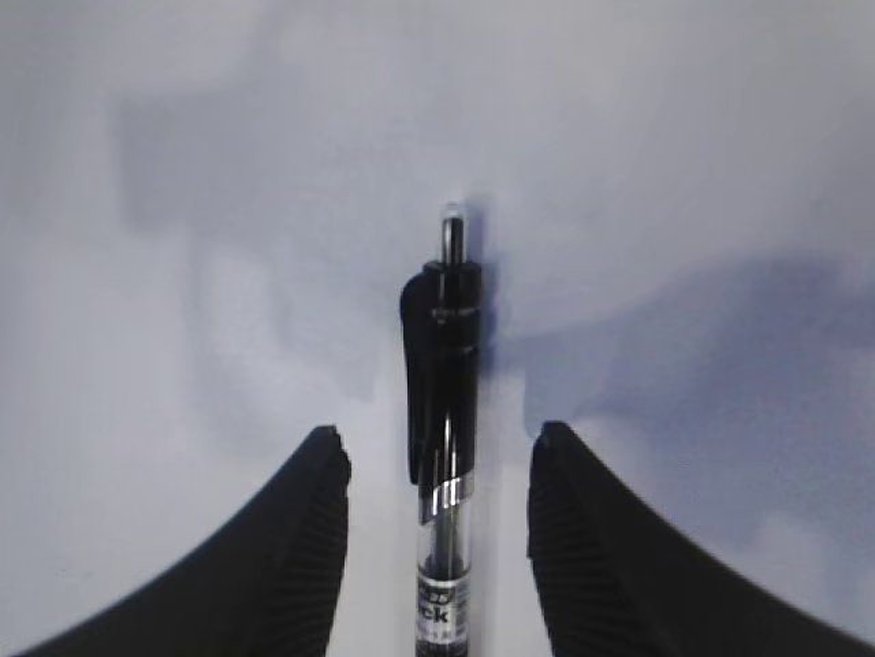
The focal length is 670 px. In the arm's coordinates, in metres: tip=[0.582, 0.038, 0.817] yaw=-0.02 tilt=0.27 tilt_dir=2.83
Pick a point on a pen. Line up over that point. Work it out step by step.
Pen: at (443, 451)
Where the gripper would land: (447, 413)
Offset right in the picture ≈ 0.000 m
Offset up in the picture ≈ -0.008 m
Picture right, in the arm's axes = (cos(yaw), sin(yaw)) = (cos(-0.02), sin(-0.02)) = (1.000, -0.020)
Picture up, in the arm's axes = (-sin(yaw), cos(yaw)) = (0.020, 1.000)
Move = offset right · picture right + offset up · picture up = 0.000 · (1.000, -0.020) + (-0.008) · (0.020, 1.000) = (0.000, -0.008) m
Goal = tip + move = (0.582, 0.038) + (0.000, -0.008) = (0.582, 0.030) m
Distance to move = √(0.000² + (-0.008)²) = 0.008 m
Lined up to begin with (within 0.02 m)? 0.008 < 0.02, so yes
